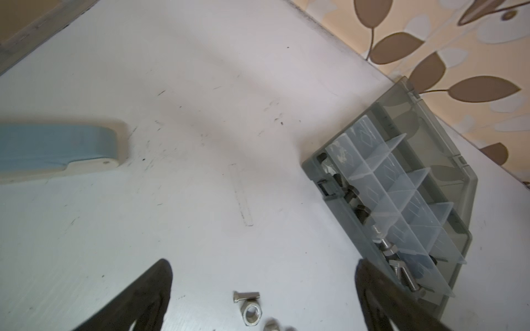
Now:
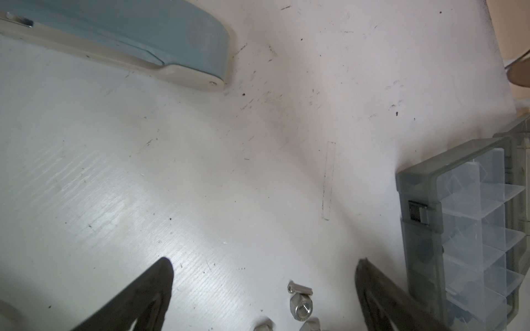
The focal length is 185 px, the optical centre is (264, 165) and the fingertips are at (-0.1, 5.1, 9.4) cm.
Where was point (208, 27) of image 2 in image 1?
[87, 131]
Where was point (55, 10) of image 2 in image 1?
out of view
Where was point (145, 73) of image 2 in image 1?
[60, 175]
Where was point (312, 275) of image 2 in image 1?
[255, 279]
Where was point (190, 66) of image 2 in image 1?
[83, 158]
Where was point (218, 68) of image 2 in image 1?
[106, 152]
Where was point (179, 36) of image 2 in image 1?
[64, 144]
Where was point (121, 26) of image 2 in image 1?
[18, 154]
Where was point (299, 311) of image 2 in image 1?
[247, 318]
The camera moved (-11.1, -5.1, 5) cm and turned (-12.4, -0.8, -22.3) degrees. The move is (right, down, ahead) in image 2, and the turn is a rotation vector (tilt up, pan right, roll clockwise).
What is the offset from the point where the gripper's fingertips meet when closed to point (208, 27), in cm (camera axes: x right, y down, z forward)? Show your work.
Match in image 1: (87, 131)
Lens distortion: small
With the camera's turn undone = (87, 131) rotated by (12.4, 0.8, 22.3) degrees = (109, 16)
Shift in x = 109 - 208 = -99 px
Pixels from centre = 109 - 264 = -155 px
Depth = (focal length * move right - pixels from centre * move ahead) / shift = (185 * (-11.1) - (-155) * 5) / (-99) = (-2053.5 - (-775)) / (-99) = -1278.5 / (-99) = 12.9 cm
Right of the camera ~ -3.9 cm
Down from the camera ~ -9.0 cm
Offset = (right, down, depth) - fingertips = (-3.9, -9.0, 12.9) - (-0.1, 5.1, 9.4) = (-3.8, -14.1, 3.5) cm
If I closed now, would that point be between the fingertips? no
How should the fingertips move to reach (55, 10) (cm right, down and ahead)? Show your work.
Match in image 1: out of view, so can't triangulate
Depth ~ 9.2 cm
Right of the camera ~ -10.4 cm
Down from the camera ~ -7.2 cm
Offset = (right, down, depth) - fingertips = (-10.4, -7.2, 9.2) - (-0.1, 5.1, 9.4) = (-10.3, -12.3, -0.2) cm
If I closed now, would that point be between the fingertips? no
